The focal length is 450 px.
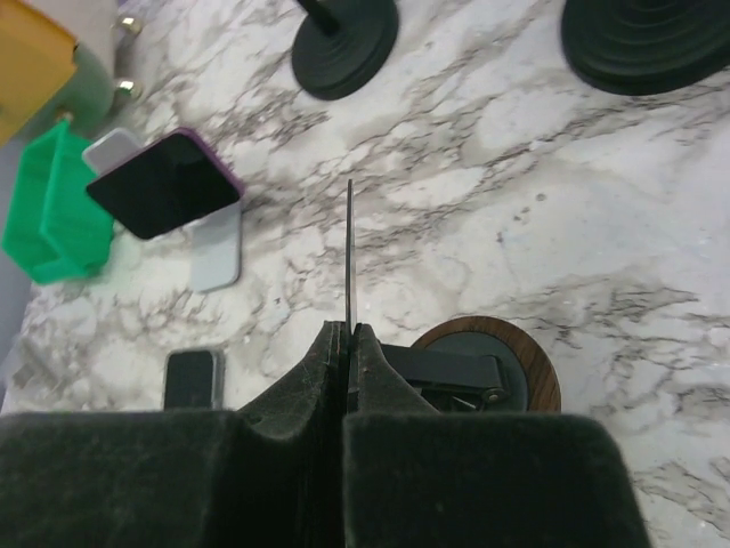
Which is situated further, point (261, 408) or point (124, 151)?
point (124, 151)

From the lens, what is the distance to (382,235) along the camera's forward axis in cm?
34.2

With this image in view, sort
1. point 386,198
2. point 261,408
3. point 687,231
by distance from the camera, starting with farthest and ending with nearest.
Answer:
1. point 386,198
2. point 687,231
3. point 261,408

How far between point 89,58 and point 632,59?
1.894 feet

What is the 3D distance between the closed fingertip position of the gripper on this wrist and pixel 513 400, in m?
0.101

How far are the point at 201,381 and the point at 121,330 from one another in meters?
0.175

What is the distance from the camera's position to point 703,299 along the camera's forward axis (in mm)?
226

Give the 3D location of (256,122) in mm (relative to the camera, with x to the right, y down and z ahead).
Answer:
(-115, -158, 457)

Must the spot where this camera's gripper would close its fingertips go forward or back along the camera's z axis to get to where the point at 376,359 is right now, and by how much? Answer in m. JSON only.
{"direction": "back", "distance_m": 0.041}

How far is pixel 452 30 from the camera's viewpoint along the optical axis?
0.349 m

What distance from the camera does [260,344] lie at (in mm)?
385

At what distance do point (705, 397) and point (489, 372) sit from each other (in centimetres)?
11.1

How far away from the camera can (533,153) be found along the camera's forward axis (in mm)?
292

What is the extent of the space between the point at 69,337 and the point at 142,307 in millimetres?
161

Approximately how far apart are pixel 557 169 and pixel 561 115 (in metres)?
0.037

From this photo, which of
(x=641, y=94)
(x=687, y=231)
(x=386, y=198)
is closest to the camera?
(x=687, y=231)

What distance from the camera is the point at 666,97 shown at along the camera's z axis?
0.256m

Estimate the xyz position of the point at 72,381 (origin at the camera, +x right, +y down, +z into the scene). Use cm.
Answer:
(-36.3, 12.8, 54.1)

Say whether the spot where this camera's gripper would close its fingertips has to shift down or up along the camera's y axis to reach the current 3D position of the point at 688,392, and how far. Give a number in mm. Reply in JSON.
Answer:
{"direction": "down", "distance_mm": 38}

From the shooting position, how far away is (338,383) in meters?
0.096

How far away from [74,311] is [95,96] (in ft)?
0.924

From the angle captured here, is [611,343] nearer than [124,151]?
Yes

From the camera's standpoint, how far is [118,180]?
14.73 inches

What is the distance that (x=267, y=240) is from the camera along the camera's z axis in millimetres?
409

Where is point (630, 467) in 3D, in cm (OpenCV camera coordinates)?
(13.5, 9.8, 22.7)

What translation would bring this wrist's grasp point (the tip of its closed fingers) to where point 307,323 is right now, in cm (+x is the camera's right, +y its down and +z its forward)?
(-4.4, 1.8, 21.3)

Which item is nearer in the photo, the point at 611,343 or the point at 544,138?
the point at 611,343
